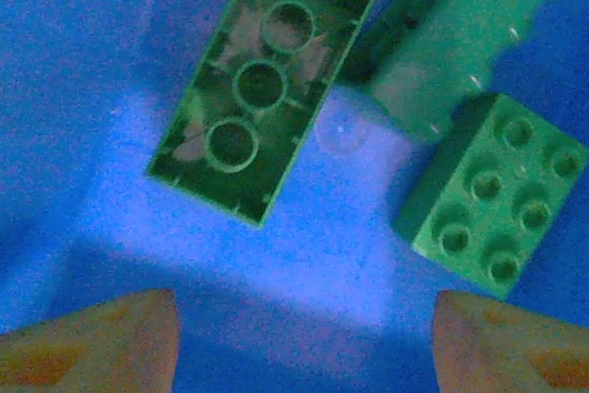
Project the centers of the tipped brick located at (x=467, y=36) and the upside-down brick located at (x=260, y=79) onto the image's horizontal axis. Which end of the resulting interval, right or left, comes from the upside-down brick located at (x=260, y=79)?
Left.
If the image were flipped so that left becomes right, which side of the upside-down brick located at (x=260, y=79) would the studs-up brick located at (x=494, y=193) be on, left or right?
Left.
Ranking the objects by how close they appear to the image's bottom edge, closest first, does the studs-up brick located at (x=494, y=193) rank above the tipped brick located at (x=467, y=36)?
Yes.
